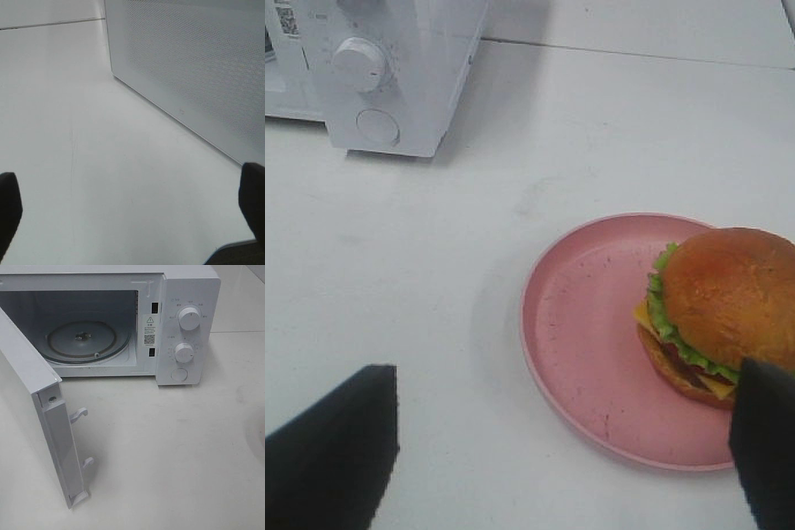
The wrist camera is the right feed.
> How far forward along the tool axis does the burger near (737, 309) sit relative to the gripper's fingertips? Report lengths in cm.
19 centimeters.
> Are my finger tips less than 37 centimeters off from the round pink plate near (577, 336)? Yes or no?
Yes.
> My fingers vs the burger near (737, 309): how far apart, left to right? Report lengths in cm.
10 centimeters to the right.
